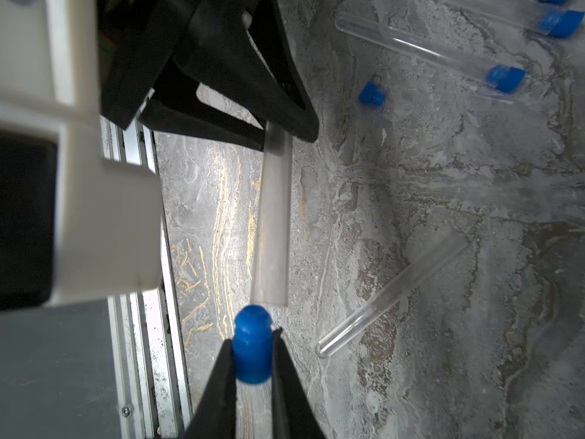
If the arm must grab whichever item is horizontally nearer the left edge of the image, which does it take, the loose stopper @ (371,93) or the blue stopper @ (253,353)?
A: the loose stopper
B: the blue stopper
B
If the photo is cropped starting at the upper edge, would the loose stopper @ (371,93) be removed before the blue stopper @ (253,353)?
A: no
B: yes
B
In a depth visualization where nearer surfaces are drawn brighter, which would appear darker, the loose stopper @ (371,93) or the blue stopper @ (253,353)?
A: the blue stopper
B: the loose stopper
B
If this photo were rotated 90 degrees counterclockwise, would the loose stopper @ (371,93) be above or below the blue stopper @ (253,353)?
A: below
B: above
B
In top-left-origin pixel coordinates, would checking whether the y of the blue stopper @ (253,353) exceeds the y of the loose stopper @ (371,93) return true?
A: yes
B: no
A
